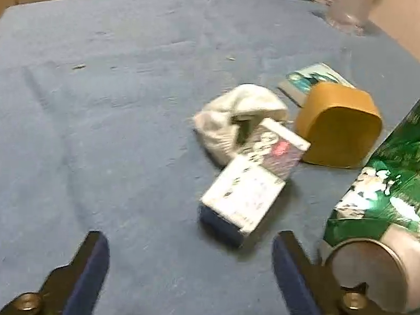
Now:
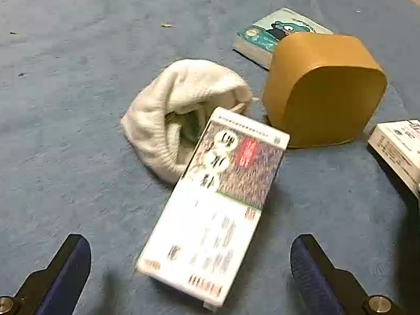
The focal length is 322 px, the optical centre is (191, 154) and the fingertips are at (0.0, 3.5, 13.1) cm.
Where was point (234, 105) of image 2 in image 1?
[275, 121]
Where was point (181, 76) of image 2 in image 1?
[246, 93]
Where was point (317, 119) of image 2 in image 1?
[329, 146]
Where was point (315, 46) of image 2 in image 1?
[337, 93]
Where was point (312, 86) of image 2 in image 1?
[328, 120]
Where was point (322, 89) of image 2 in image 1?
[335, 123]
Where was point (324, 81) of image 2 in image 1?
[337, 118]
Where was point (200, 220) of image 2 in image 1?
[246, 180]
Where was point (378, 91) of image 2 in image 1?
[375, 133]
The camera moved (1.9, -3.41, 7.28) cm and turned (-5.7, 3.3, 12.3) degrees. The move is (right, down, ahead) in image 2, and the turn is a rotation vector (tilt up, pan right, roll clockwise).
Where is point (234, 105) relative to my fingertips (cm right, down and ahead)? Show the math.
Match in image 1: (275, 121)
Lens distortion: small
Corrected for the turn = (275, 121) rotated by (5.7, -3.3, -12.3) degrees = (245, 74)
Shift in y = 74 - 105 = -31 px
Pixels from centre = 74 - 154 = -80 px
Depth = (focal length · move down - pixels from centre · move ahead) / shift = (322 · (-3.41) - (-80) · 7.28) / (-31) = (-1098.02 - (-582.4)) / (-31) = -515.62 / (-31) = 16.6 cm
Right of the camera = (x - centre x) · depth / focal length = (234 - 191) · 16.6 / 322 = 2.2 cm
Down from the camera = (y - centre y) · depth / focal length = (105 - 154) · 16.6 / 322 = -2.5 cm
Offset = (right, down, depth) - fingertips = (2.2, -2.5, 16.6) - (0.0, 3.5, 13.1) = (2.2, -6.0, 3.5) cm
Between the fingers? no
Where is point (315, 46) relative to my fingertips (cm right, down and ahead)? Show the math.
Match in image 1: (337, 93)
Lens distortion: too large to triangulate
Depth by eye ≈ 15.1 cm
Right of the camera ≈ 6.4 cm
Down from the camera ≈ -5.6 cm
Offset = (right, down, depth) - fingertips = (6.4, -5.6, 15.1) - (0.0, 3.5, 13.1) = (6.4, -9.1, 2.0) cm
Between the fingers? no
